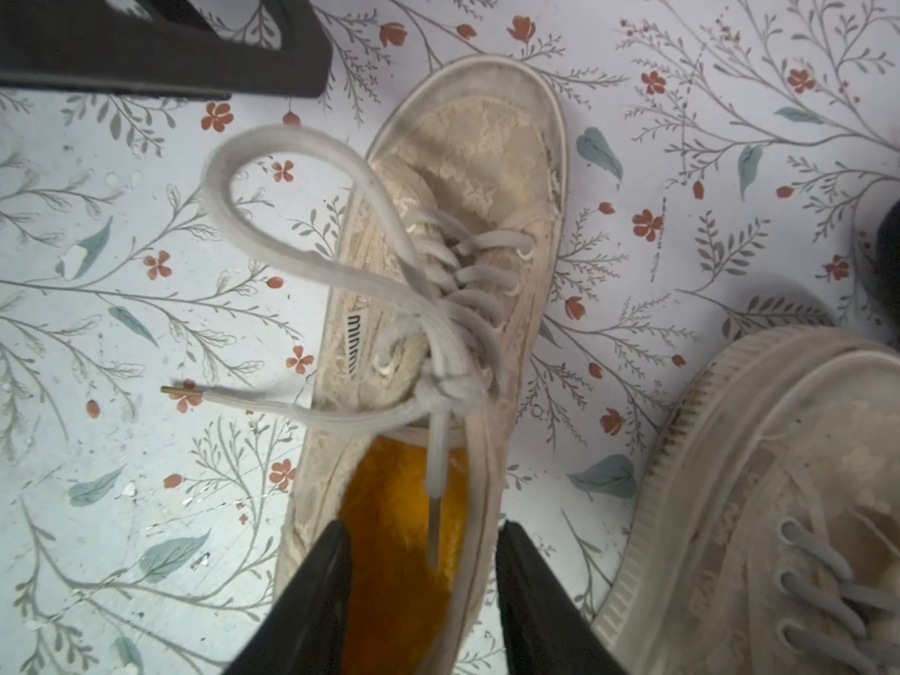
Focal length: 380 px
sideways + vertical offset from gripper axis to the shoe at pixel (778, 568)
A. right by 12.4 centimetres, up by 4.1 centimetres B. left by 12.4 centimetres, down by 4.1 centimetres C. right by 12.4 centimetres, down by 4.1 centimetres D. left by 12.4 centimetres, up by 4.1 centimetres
C. right by 12.4 centimetres, down by 4.1 centimetres
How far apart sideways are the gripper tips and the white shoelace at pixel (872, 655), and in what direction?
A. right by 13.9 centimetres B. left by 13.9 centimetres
A. right by 13.9 centimetres
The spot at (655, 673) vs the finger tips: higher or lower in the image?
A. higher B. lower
B. lower
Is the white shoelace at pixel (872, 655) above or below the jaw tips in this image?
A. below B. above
A. below
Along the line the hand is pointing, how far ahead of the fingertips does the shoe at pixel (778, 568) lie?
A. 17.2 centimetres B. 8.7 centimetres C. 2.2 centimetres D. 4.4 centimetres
C. 2.2 centimetres
